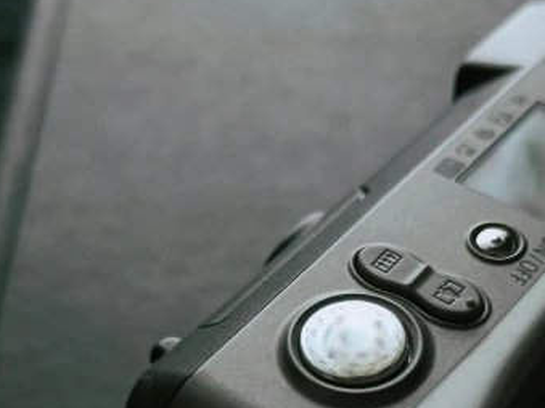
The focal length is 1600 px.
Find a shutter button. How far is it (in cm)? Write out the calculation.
Pixel: (354, 342)
Opposite edges: (299, 339), (407, 346)
Span in pixels = √((407 - 299)² + (346 - 339)²) = 108 px
True span ≈ 1.2 cm
Distance from the camera = focal length · true span / span in pixels = 1600 · 1.2 / 108 = 17.8 cm
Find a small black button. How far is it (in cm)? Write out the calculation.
Pixel: (422, 285)
Opposite edges: (356, 254), (484, 315)
Span in pixels = √((484 - 356)² + (315 - 254)²) = 142 px
True span ≈ 1.6 cm
Distance from the camera = focal length · true span / span in pixels = 1600 · 1.6 / 142 = 18.0 cm
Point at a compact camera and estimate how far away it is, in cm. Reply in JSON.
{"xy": [439, 360], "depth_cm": 17.8}
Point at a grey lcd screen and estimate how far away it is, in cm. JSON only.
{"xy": [540, 161], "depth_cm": 20.3}
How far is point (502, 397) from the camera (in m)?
0.176
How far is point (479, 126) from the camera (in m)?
0.207
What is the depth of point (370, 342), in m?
0.177
